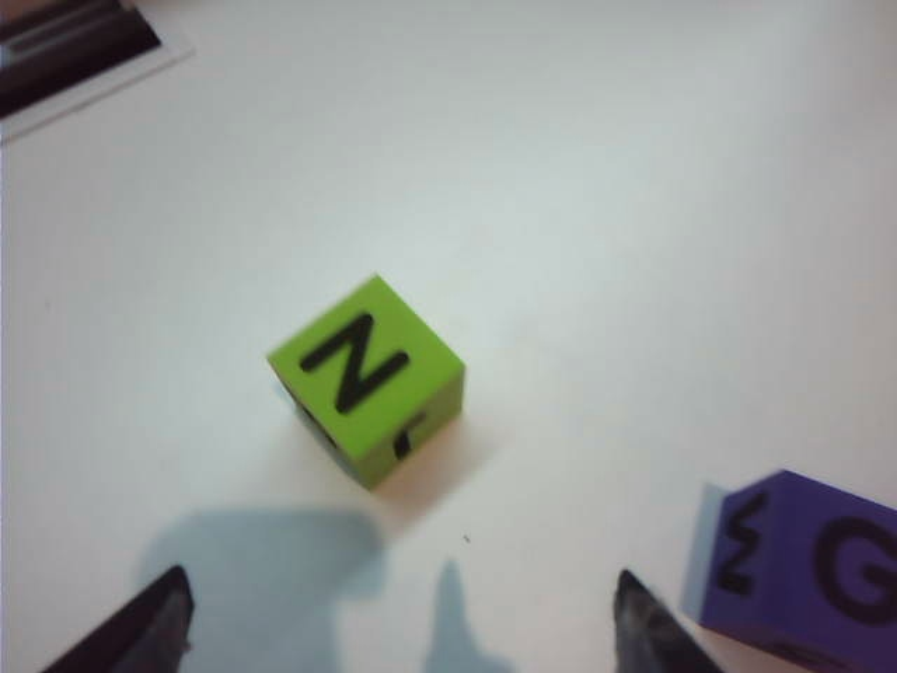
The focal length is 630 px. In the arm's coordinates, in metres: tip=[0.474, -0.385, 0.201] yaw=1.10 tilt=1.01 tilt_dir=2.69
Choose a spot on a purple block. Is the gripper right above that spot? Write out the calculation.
Purple block: pixel (802, 582)
Going straight down, the gripper lands at: (442, 652)
Error right in the picture ≈ 0.111 m
Error up in the picture ≈ 0.018 m
Picture right, in the arm's axes = (cos(yaw), sin(yaw)) = (cos(1.10), sin(1.10)) = (0.454, 0.891)
Picture up, in the arm's axes = (-sin(yaw), cos(yaw)) = (-0.891, 0.454)
Move = error right × picture right + error up × picture up = 0.111 × (0.454, 0.891) + 0.018 × (-0.891, 0.454) = (0.034, 0.107) m
Target = tip + move = (0.474, -0.385) + (0.034, 0.107) = (0.508, -0.278) m
Length of the move = √(0.034² + 0.107²) = 0.112 m
Lined up (within 0.02 m)? 0.112 ≥ 0.02, so no
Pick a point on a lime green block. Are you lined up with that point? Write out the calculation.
Lime green block: pixel (374, 377)
Going straight down, the gripper lands at: (442, 652)
Error right in the picture ≈ -0.024 m
Error up in the picture ≈ 0.080 m
Picture right, in the arm's axes = (cos(yaw), sin(yaw)) = (cos(1.10), sin(1.10)) = (0.454, 0.891)
Picture up, in the arm's axes = (-sin(yaw), cos(yaw)) = (-0.891, 0.454)
Move = error right × picture right + error up × picture up = -0.024 × (0.454, 0.891) + 0.080 × (-0.891, 0.454) = (-0.082, 0.015) m
Target = tip + move = (0.474, -0.385) + (-0.082, 0.015) = (0.392, -0.370) m
Length of the move = √((-0.082)² + 0.015²) = 0.083 m
Lined up (within 0.02 m)? 0.083 ≥ 0.02, so no
